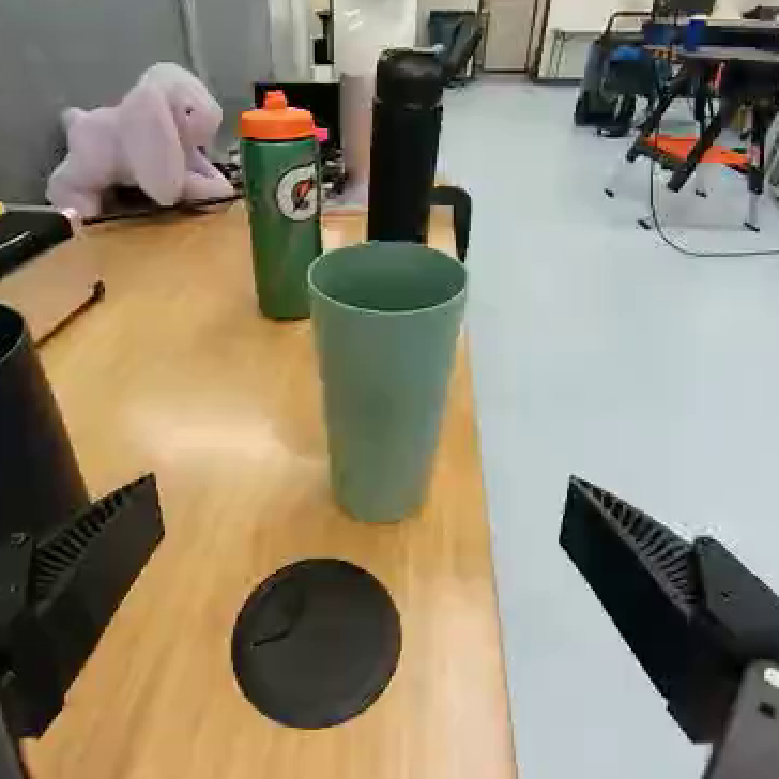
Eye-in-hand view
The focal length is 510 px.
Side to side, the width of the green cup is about 2.7 inches.
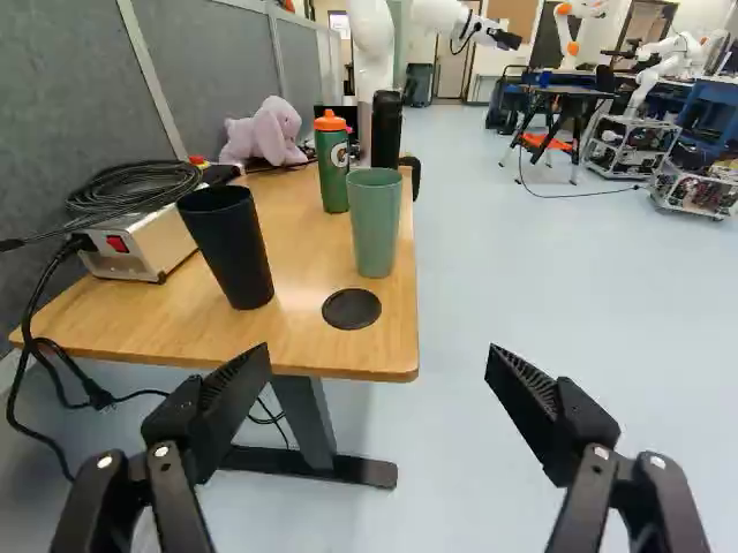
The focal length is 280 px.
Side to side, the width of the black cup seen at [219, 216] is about 3.1 inches.
